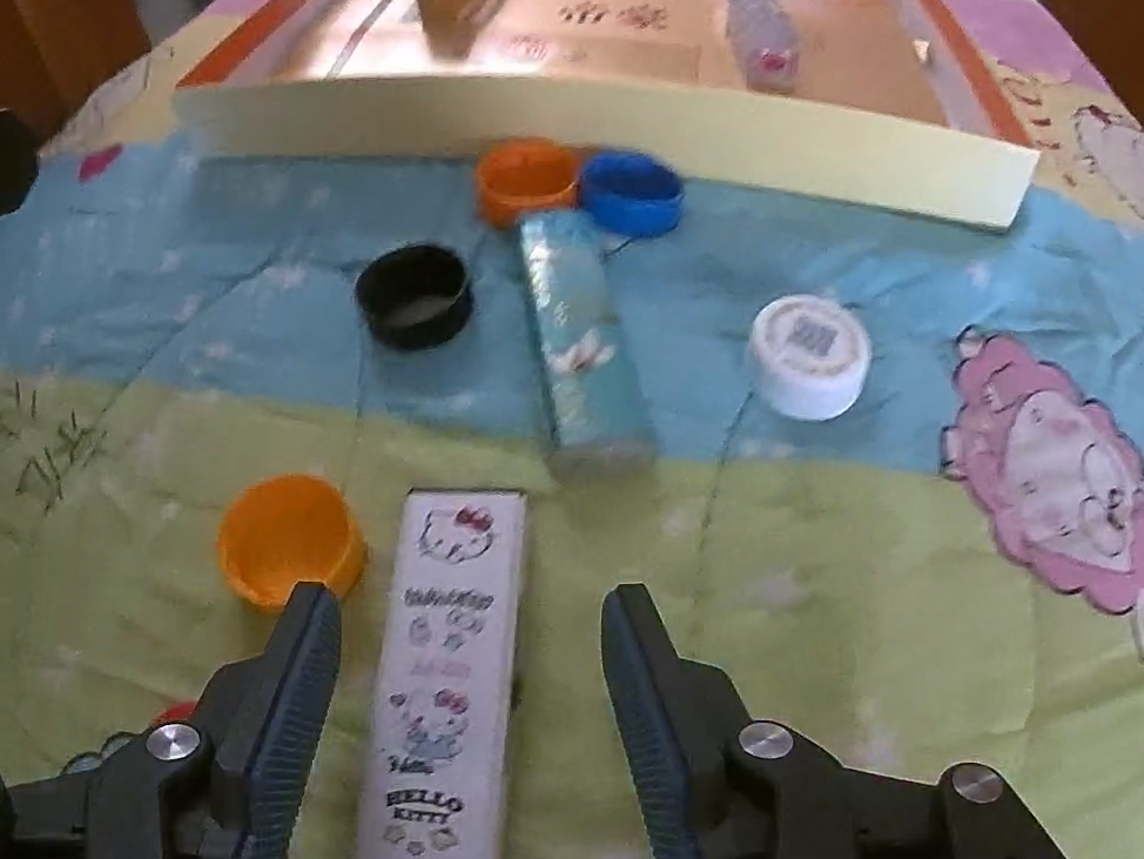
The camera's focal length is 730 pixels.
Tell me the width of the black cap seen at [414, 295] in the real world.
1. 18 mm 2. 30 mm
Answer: 2
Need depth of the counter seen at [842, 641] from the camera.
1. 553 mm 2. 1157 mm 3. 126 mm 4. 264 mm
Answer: 3
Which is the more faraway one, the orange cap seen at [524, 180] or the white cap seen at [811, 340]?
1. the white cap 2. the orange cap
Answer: 2
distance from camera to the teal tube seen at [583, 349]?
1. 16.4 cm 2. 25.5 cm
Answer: 1
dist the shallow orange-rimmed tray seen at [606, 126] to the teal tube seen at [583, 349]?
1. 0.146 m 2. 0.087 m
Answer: 2
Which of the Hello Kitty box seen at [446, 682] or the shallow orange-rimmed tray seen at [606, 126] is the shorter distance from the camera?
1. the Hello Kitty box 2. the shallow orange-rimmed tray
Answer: 1
